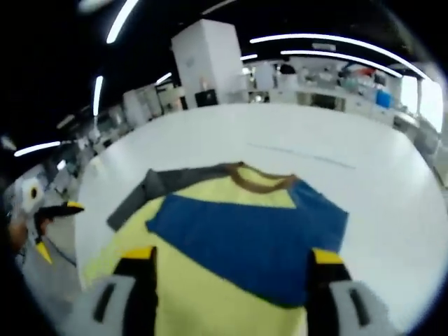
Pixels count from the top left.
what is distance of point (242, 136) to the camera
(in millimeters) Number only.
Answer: 455
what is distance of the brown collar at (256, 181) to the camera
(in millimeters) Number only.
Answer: 264
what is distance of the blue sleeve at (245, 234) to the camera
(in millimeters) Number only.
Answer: 185
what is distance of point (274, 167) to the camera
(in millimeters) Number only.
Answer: 299
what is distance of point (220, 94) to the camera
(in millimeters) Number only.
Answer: 2310
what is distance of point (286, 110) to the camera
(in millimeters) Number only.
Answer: 671
